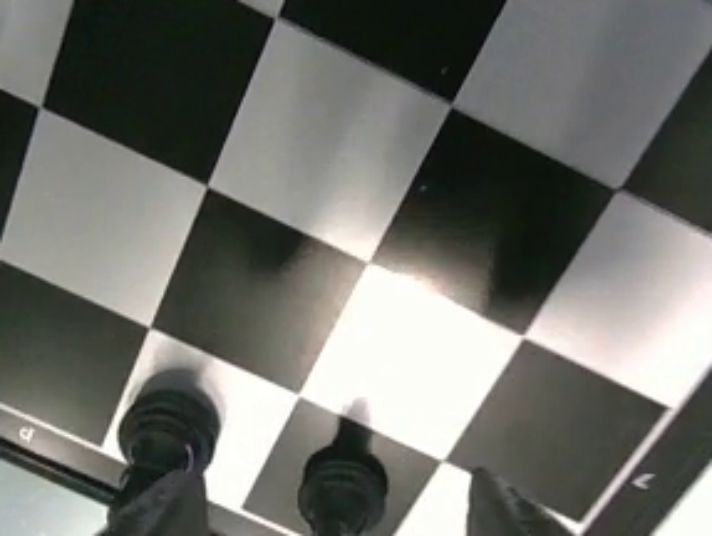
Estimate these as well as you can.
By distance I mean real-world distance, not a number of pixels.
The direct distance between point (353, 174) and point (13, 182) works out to 2.4 in.
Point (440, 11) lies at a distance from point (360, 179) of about 1.2 in.
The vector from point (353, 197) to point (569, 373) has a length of 2.0 in.
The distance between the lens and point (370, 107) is 6.5 in.
